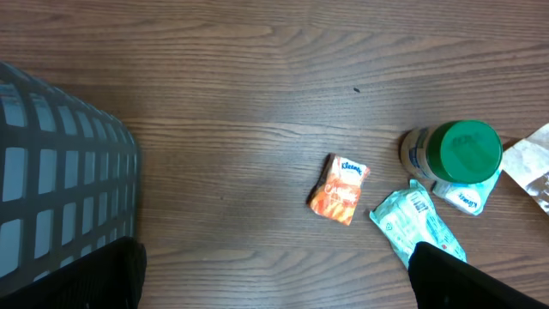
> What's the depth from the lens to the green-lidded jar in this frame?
0.277 metres
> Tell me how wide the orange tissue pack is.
0.051 metres
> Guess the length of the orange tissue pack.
0.073 metres
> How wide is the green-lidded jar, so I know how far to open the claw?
0.061 metres
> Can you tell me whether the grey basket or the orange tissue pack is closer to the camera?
the grey basket
